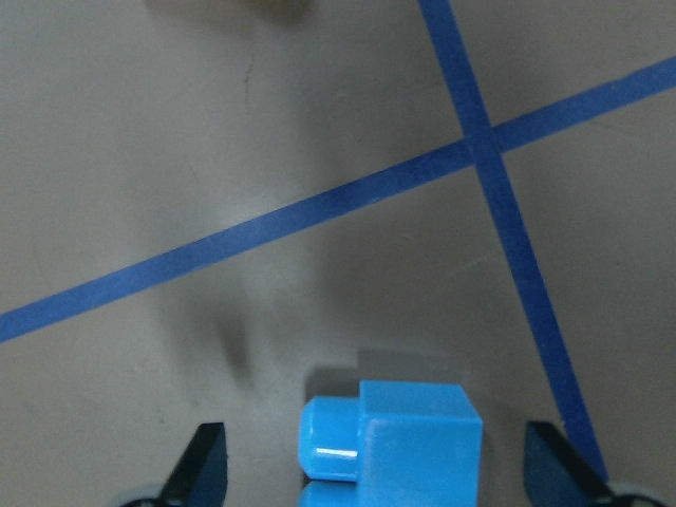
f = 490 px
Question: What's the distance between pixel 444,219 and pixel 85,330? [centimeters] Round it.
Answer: The direct distance between pixel 444,219 and pixel 85,330 works out to 14 cm.

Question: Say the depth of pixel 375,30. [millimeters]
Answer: The distance from the camera to pixel 375,30 is 170 mm.

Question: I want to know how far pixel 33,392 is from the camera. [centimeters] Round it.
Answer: From the lens, pixel 33,392 is about 18 cm away.

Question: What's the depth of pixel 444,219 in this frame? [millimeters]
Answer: From where the picture was taken, pixel 444,219 is about 176 mm away.

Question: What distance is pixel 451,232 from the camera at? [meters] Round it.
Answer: Pixel 451,232 lies at roughly 0.18 m from the camera.

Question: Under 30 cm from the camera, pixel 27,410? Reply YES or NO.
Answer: YES

